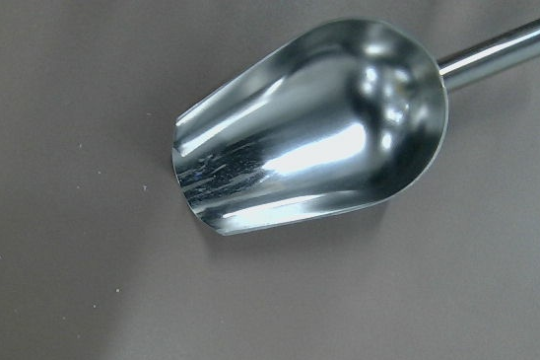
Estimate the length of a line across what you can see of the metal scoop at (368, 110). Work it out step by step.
Real size ≈ 9.5 cm
Edge pixels: (320, 25), (410, 184)
Apparent size = √((410 − 320)² + (184 − 25)²) = 183 px
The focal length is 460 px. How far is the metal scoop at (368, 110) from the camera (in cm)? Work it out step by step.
Distance = focal length × real size ÷ apparent size = 460 × 9.5 ÷ 183 = 23.9 cm
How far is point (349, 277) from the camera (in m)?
0.279
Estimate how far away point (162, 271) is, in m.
0.270
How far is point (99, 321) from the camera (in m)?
0.268
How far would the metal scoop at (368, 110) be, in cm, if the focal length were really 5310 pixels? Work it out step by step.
Distance = focal length × real size ÷ apparent size = 5310 × 9.5 ÷ 183 = 275.7 cm
